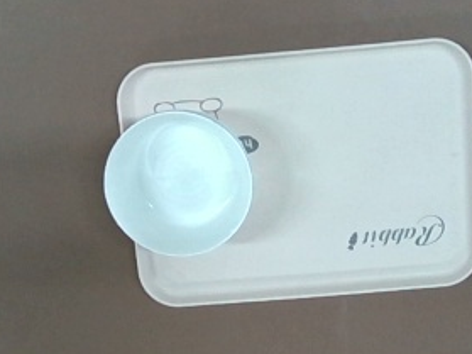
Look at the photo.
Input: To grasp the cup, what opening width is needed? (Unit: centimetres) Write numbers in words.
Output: Twelve centimetres
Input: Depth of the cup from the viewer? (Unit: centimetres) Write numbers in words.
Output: Fifty-six centimetres
